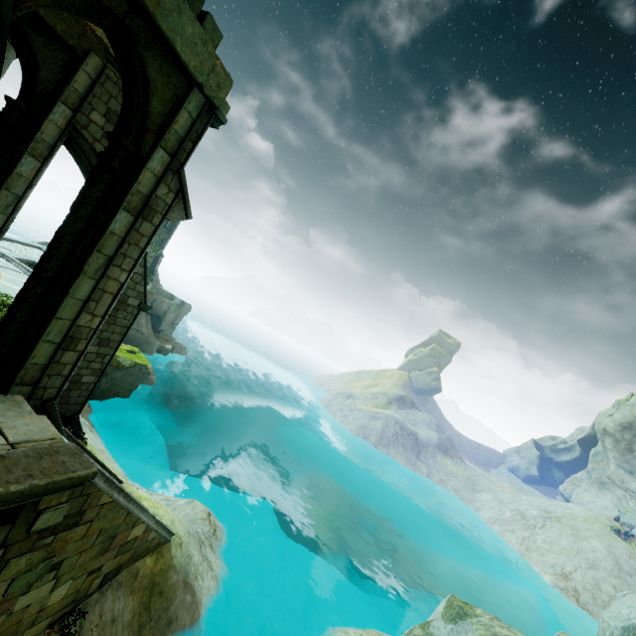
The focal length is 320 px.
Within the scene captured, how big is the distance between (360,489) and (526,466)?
4118 centimetres

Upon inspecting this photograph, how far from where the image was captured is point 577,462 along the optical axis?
2221 inches

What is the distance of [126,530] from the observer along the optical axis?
24.2ft

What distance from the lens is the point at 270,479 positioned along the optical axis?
34312 millimetres

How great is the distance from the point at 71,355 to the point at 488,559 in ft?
130

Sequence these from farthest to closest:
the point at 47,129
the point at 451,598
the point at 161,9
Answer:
the point at 451,598, the point at 47,129, the point at 161,9

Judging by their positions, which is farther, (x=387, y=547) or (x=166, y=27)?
(x=387, y=547)

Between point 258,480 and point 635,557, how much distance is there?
36.5 metres

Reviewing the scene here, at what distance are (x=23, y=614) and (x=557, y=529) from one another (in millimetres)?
43355

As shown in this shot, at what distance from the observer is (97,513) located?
6.31 m

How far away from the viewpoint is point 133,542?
25.7 ft

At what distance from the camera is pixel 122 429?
60.2 feet

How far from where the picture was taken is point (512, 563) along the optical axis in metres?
30.1

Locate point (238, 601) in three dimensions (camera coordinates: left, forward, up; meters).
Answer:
(2.70, 10.88, -9.71)

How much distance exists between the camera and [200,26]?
5953mm

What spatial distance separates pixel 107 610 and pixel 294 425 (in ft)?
127

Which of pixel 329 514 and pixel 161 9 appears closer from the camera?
pixel 161 9

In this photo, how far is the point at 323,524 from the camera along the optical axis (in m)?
30.5

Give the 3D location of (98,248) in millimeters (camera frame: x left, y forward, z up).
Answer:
(4307, 6250, 1357)

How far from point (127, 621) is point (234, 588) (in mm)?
4445

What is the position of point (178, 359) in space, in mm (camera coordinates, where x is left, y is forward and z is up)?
(16094, 36656, -4754)

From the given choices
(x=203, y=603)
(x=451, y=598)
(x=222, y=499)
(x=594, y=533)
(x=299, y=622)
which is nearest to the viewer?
(x=451, y=598)

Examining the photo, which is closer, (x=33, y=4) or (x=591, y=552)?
(x=33, y=4)
